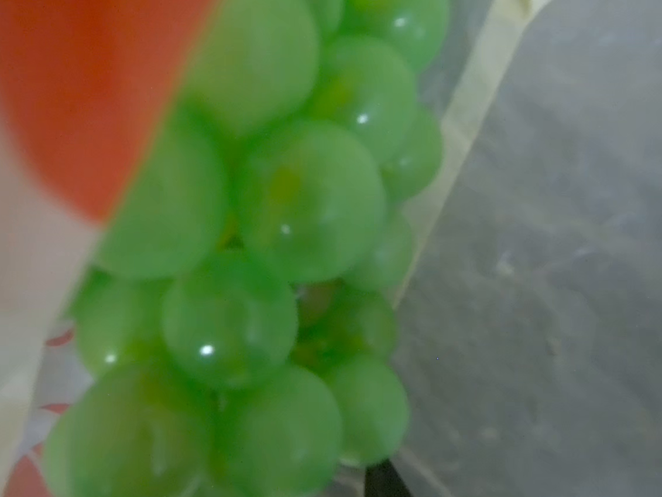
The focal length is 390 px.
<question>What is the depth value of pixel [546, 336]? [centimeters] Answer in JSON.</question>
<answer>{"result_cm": 8.7}</answer>
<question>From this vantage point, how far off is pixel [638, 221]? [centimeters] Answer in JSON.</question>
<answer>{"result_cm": 8.2}</answer>
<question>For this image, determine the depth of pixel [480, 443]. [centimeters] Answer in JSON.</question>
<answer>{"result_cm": 9.1}</answer>
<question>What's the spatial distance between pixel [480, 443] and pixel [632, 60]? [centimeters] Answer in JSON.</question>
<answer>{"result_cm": 8.1}</answer>
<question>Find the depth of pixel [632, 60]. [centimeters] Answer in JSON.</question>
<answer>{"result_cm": 8.2}</answer>
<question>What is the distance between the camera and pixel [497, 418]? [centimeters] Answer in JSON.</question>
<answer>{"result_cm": 9.0}</answer>
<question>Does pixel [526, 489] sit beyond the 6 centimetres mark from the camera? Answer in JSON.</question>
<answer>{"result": true}</answer>
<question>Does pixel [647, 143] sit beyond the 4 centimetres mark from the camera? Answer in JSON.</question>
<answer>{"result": true}</answer>
